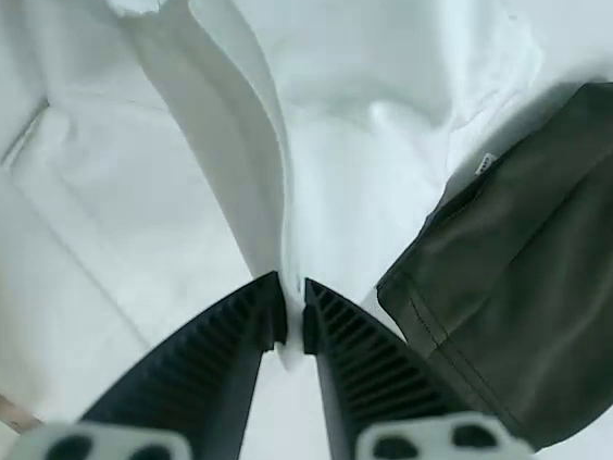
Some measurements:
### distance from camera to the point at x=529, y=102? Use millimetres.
235 mm

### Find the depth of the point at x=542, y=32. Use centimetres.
22.9 cm

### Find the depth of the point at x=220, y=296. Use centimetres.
22.4 cm

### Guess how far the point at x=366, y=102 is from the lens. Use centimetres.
21.2 cm

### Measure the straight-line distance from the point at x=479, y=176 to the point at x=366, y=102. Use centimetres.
7.1 cm

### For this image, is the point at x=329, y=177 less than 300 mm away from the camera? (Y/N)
Y

